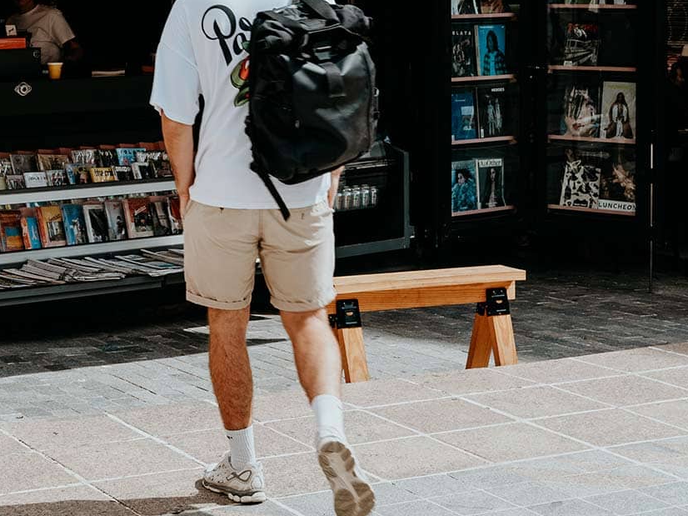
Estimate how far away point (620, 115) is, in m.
9.992
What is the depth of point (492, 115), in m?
10.180
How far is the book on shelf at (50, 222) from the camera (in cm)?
873.4
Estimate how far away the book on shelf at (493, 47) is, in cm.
1016.4
